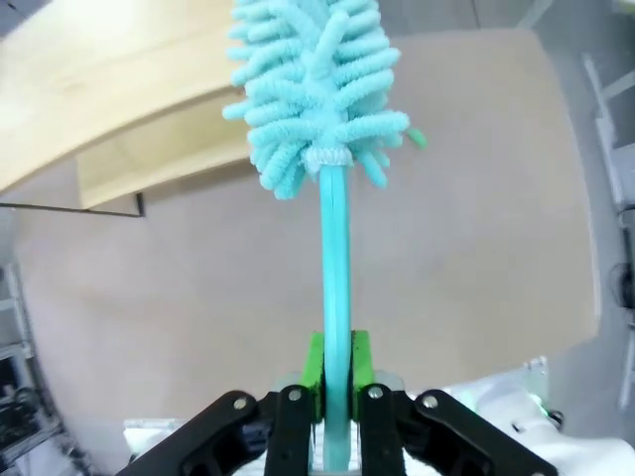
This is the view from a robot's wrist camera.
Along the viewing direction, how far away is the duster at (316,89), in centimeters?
about 11.7 cm
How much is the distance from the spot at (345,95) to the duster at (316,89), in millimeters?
about 11 mm
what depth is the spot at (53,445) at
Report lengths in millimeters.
about 1497 mm
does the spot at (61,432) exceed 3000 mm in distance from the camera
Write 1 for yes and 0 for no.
0
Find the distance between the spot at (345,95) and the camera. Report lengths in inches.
about 4.5 in
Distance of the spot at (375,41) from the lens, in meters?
about 0.117 m
